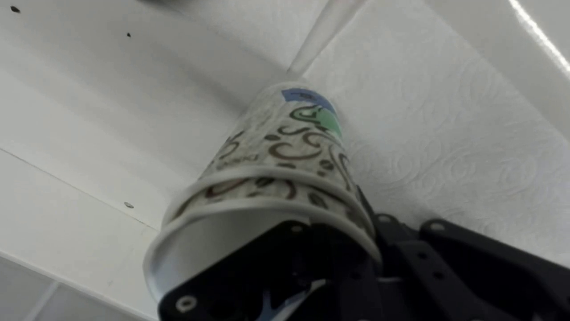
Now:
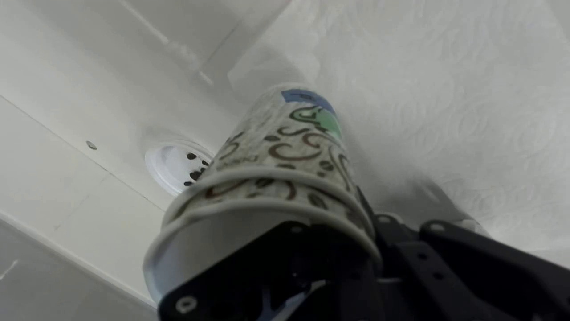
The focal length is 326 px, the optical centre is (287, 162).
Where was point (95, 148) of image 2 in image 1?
[132, 206]
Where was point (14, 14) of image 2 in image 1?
[54, 113]
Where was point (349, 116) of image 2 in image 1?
[353, 169]
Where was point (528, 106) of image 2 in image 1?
[509, 154]
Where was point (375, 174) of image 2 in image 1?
[384, 212]
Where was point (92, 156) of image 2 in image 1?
[130, 212]
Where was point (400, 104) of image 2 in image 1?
[396, 158]
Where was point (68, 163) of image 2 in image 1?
[110, 223]
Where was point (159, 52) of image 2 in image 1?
[180, 133]
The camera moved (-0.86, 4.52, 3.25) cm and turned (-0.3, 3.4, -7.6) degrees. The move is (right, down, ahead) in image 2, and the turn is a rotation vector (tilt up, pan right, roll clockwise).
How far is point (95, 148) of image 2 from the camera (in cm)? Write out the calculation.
Match in image 1: (132, 206)
Lens distortion: small
Corrected for the turn = (132, 206) rotated by (0.3, -3.4, 7.6) degrees = (103, 183)
Disparity in y = 183 - 148 = 35 px
Pixels from centre = 183 - 162 = 21 px
Depth = (focal length * move down - pixels from centre * move ahead) / disparity = (326 * 4.52 - 21 * 3.25) / 35 = (1473.52 - 68.25) / 35 = 1405.27 / 35 = 40.2 cm
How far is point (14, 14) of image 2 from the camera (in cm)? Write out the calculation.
Match in image 1: (54, 113)
Lens distortion: small
Corrected for the turn = (54, 113) rotated by (0.3, -3.4, 7.6) degrees = (32, 76)
Disparity in y = 76 - 14 = 62 px
Pixels from centre = 76 - 162 = -86 px
Depth = (focal length * move down - pixels from centre * move ahead) / disparity = (326 * 4.52 - (-86) * 3.25) / 62 = (1473.52 - (-279.5)) / 62 = 1753.02 / 62 = 28.3 cm
